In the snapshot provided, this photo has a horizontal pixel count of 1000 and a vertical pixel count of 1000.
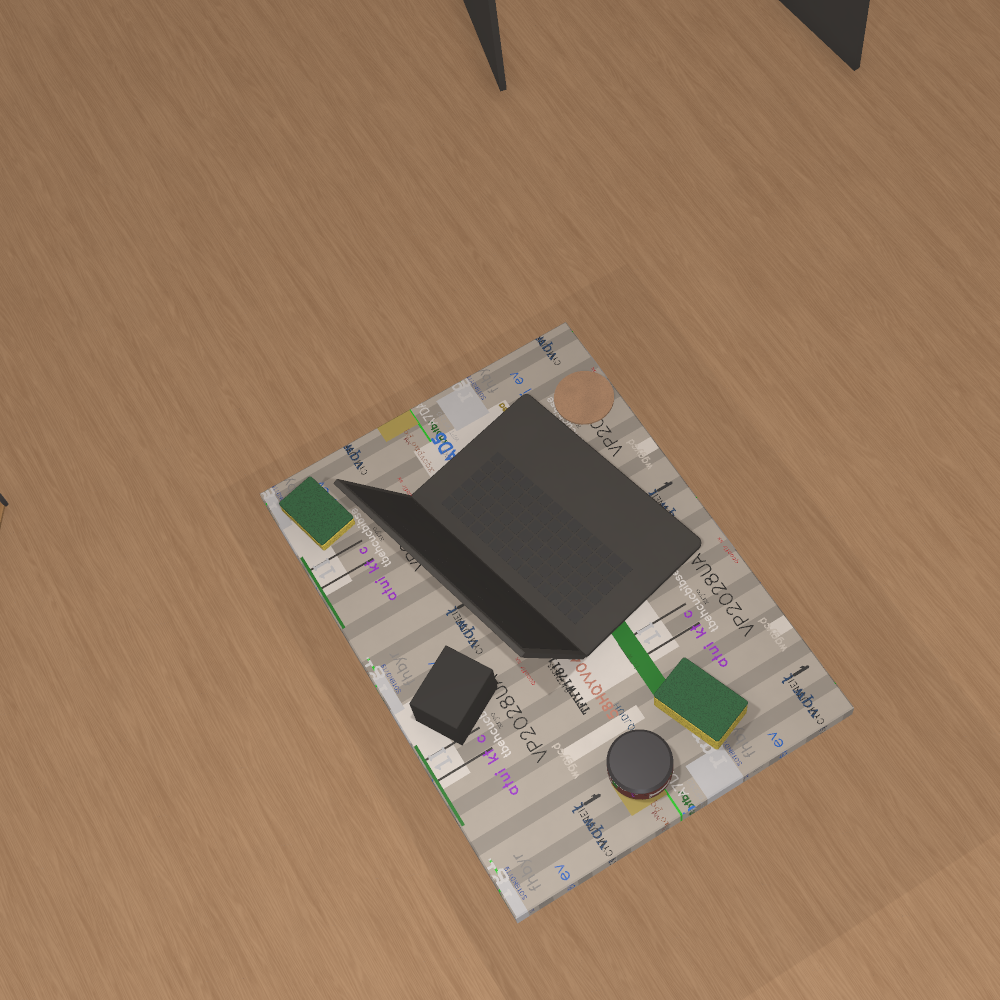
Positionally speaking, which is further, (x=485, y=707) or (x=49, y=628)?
(x=49, y=628)

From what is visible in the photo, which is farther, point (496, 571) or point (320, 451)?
point (320, 451)

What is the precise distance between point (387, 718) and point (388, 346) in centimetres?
74.2

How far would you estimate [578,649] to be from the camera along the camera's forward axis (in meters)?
2.24

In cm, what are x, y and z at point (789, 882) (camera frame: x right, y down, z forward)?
(46.3, 61.2, 270.6)

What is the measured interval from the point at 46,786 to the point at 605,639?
1149mm

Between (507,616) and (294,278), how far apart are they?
136.1 cm

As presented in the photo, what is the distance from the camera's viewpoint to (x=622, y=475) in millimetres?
2356

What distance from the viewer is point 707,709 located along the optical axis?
2167 millimetres

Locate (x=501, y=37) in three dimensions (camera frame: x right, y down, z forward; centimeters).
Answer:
(0.3, -96.4, 352.7)

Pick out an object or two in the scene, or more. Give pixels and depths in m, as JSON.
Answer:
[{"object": "sponge", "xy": [700, 703], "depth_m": 2.171}, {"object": "coaster", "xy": [584, 397], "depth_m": 2.426}]

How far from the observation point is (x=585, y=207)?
3319 millimetres

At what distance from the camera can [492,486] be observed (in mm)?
2366

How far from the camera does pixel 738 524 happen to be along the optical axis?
2.99m

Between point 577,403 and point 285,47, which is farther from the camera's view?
point 285,47

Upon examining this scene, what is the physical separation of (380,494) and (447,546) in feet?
0.37

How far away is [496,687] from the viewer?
7.353 ft

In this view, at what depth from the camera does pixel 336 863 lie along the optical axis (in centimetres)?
278.4
